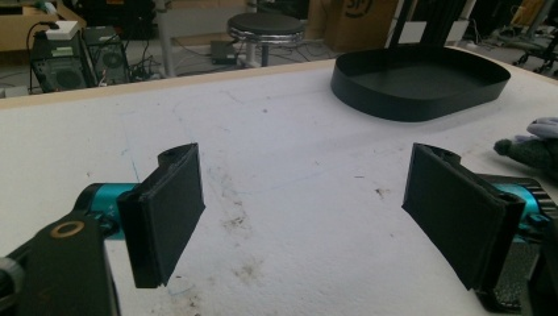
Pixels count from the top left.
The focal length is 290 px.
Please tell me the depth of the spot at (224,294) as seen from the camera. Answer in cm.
15.4 centimeters
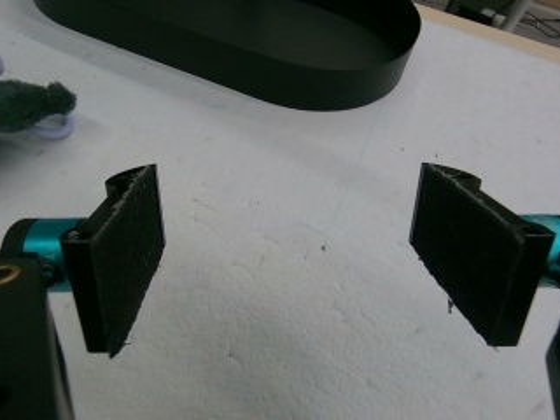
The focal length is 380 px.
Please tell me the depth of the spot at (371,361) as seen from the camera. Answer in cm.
14.9 centimeters
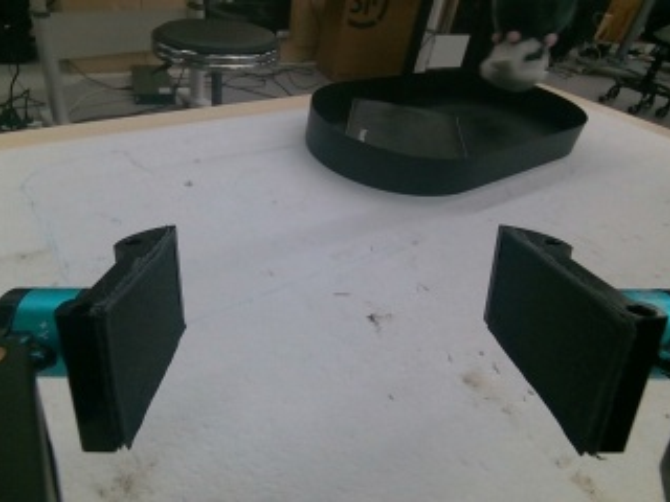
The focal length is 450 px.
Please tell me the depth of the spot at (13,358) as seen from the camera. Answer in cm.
6.0 centimeters
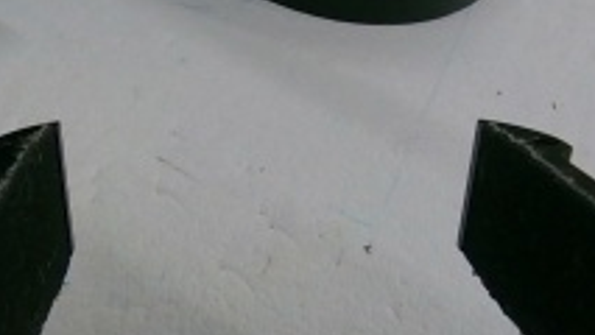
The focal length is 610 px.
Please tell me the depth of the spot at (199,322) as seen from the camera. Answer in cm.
14.9 centimeters
